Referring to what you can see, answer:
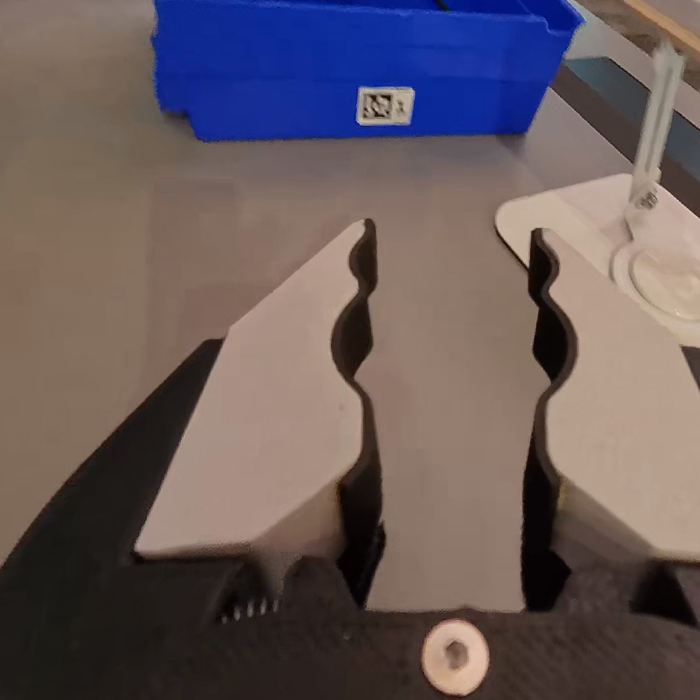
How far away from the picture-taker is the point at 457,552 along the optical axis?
0.793 ft

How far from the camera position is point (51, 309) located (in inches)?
12.16

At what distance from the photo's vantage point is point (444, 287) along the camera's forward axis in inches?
12.98

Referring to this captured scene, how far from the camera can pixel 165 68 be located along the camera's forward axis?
1.124 ft

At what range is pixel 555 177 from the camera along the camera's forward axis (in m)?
0.402

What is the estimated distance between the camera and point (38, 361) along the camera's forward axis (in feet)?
0.957

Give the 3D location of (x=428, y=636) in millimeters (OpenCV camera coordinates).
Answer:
(8, 26, 55)

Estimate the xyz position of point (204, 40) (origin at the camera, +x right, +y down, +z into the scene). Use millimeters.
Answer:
(-84, -188, 329)

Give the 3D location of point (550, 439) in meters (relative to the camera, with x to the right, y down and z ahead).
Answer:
(0.028, 0.012, 0.074)

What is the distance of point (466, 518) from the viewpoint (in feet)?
0.819

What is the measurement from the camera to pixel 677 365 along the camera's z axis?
3.18 inches

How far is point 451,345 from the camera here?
30.5 cm
